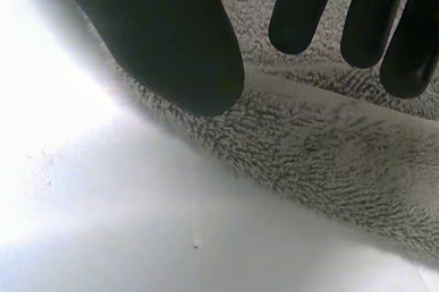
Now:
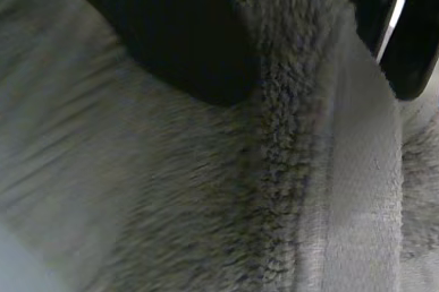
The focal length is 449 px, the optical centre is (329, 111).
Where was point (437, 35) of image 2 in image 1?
on the gripper
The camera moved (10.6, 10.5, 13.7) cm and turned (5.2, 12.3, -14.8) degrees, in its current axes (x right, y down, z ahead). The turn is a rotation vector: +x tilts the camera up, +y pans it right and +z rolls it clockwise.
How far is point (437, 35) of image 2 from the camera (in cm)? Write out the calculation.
In image 1: it moves with the camera, so can't triangulate
Estimated depth ≈ 12.8 cm
